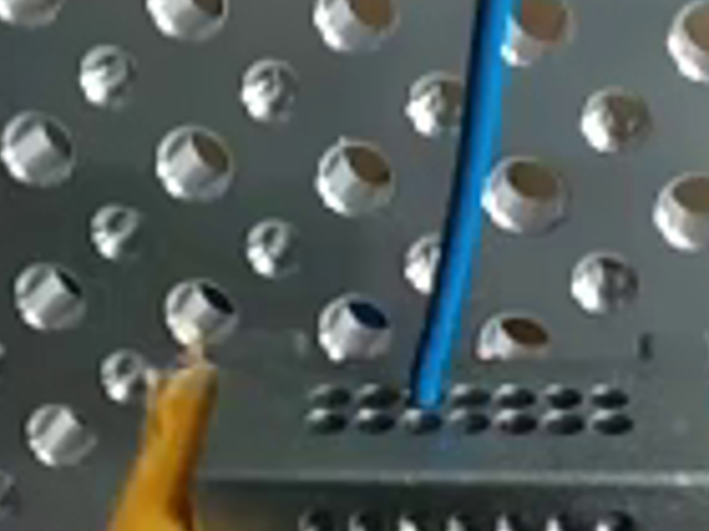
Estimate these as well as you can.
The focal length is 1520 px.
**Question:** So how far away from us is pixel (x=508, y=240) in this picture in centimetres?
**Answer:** 17.8

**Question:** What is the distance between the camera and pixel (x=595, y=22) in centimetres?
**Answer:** 16.6

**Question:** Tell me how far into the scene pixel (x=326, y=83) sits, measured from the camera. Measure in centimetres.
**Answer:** 17.6

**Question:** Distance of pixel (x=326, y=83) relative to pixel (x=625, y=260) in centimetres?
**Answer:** 4.0

